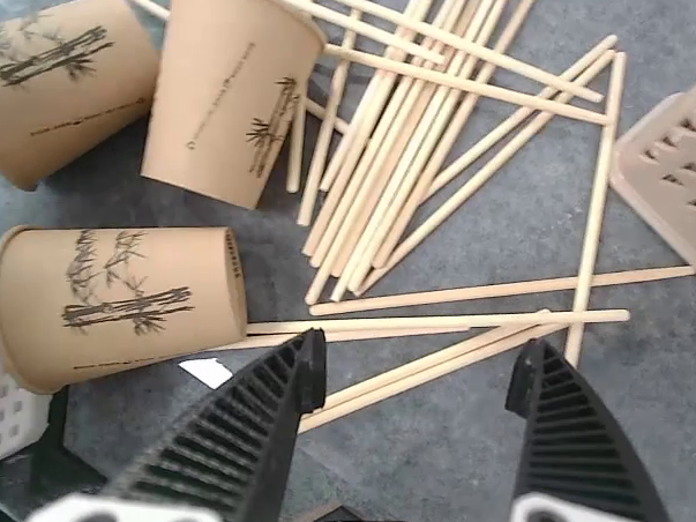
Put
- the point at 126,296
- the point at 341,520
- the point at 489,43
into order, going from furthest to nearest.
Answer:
the point at 489,43 > the point at 341,520 > the point at 126,296

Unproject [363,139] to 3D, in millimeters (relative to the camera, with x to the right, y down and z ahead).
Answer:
(8, -65, 278)

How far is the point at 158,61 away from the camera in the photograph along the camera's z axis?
10.49 inches

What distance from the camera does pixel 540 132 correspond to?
0.279 meters

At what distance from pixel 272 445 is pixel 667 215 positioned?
24.6 centimetres

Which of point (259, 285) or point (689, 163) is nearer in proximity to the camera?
point (689, 163)

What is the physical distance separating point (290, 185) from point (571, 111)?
15.4 centimetres

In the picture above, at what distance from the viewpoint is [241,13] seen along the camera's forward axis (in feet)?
0.726

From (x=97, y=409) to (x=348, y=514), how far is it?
5.22 inches

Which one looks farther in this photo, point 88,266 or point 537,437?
point 88,266

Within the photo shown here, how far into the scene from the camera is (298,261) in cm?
27.0

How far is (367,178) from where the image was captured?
27.3cm

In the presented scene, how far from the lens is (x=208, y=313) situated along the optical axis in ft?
0.707

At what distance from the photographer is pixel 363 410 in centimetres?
25.6

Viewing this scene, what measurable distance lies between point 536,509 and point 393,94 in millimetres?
249

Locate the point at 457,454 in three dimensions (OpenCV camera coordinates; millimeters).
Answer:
(53, 94, 250)

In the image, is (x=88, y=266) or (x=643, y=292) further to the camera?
(x=643, y=292)

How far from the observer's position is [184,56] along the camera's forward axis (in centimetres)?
22.7

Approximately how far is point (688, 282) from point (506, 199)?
0.101 meters

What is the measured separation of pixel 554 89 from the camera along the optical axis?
0.921 ft

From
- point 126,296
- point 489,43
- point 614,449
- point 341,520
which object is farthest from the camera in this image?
point 489,43

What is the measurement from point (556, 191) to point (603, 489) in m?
0.218

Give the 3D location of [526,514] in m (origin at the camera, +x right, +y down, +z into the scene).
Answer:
(0.025, 0.036, 0.072)
